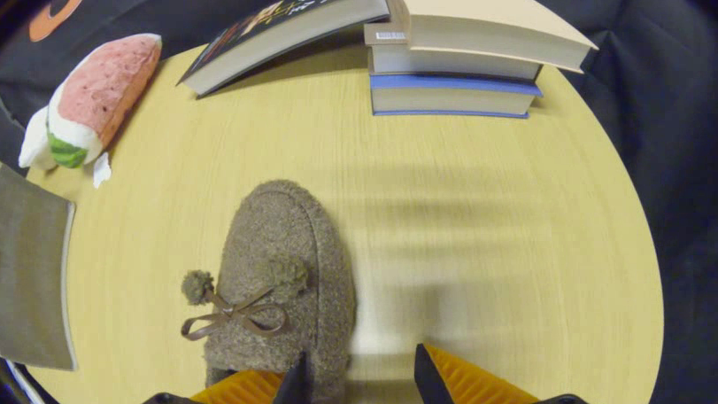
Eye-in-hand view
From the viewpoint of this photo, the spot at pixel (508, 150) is 0.219 metres away.
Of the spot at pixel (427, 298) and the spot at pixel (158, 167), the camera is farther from the spot at pixel (158, 167).
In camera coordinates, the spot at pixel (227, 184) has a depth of 0.232 metres.
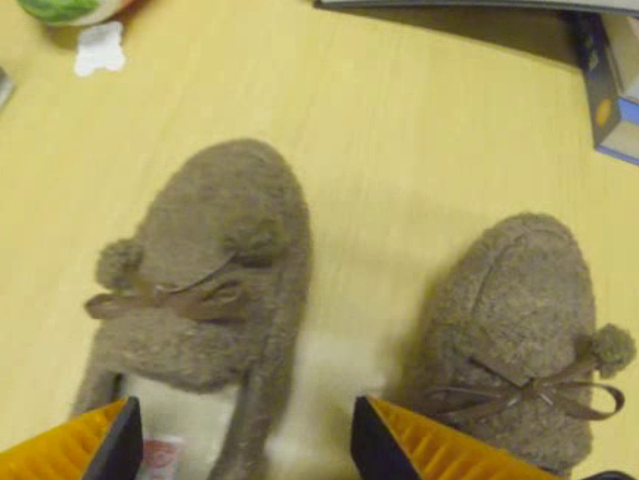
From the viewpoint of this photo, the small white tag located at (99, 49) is 0.299 metres away.
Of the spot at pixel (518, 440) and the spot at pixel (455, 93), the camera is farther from the spot at pixel (455, 93).
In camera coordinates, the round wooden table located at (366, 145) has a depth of 0.271 metres.
